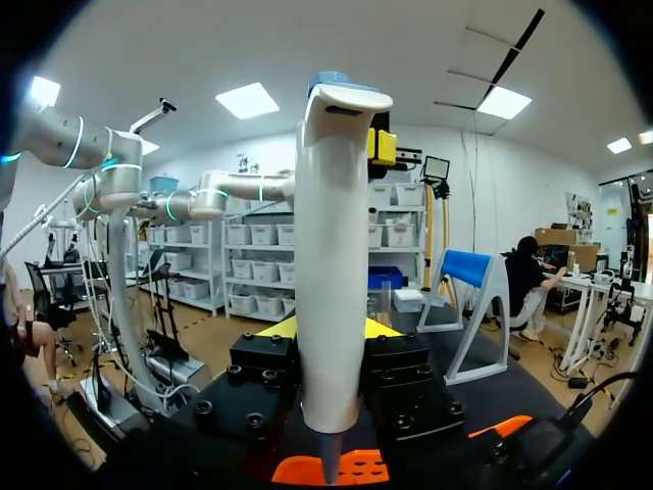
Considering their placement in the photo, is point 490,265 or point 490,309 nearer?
point 490,265

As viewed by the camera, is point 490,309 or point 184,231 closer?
point 490,309

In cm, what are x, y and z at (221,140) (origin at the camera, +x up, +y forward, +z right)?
(162.5, 298.6, -180.6)

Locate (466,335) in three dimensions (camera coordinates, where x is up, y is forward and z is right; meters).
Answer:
(-0.186, 0.323, 0.261)

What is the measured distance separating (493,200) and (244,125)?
3697 mm

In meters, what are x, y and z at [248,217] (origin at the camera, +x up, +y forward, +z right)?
(0.288, 2.884, -1.161)

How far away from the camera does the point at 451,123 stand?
2326 mm

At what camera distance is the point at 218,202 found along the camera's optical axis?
0.711 meters

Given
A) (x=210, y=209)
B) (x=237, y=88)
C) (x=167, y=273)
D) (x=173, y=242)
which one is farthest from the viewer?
(x=173, y=242)

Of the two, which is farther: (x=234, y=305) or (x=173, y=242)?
(x=173, y=242)

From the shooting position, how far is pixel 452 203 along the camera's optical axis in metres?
2.481

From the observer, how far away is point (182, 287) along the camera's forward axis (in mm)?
2695

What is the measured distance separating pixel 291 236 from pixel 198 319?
1667 millimetres

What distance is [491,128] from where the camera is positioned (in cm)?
216.0

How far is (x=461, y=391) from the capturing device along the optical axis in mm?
284

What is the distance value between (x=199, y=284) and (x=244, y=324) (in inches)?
41.89

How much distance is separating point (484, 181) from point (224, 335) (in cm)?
382.0

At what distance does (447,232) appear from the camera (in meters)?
2.203

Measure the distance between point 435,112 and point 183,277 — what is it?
14.686 feet

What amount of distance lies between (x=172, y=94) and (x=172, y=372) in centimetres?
263.6

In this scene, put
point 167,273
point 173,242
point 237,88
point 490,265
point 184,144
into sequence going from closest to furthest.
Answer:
1. point 490,265
2. point 167,273
3. point 237,88
4. point 173,242
5. point 184,144

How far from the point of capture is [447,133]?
247.6 centimetres

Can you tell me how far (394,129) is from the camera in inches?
102.75
